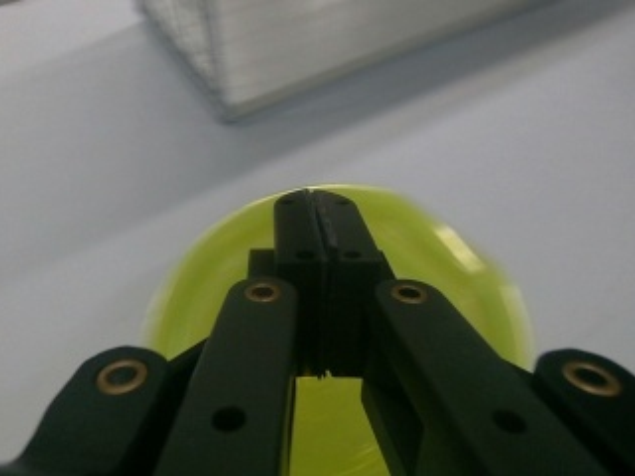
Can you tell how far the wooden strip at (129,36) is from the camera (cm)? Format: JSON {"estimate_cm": null}
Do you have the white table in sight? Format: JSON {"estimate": true}
